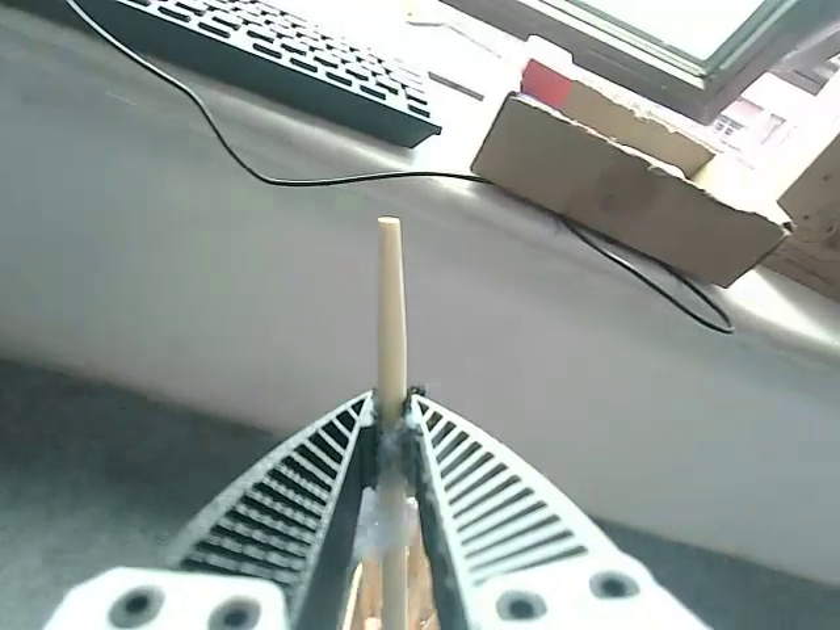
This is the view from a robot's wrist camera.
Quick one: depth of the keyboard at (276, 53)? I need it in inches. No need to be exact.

13 in

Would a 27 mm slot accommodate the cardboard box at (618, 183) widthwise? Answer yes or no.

no

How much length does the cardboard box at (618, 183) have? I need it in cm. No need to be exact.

18 cm

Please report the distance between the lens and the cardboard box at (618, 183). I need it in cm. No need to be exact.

34 cm

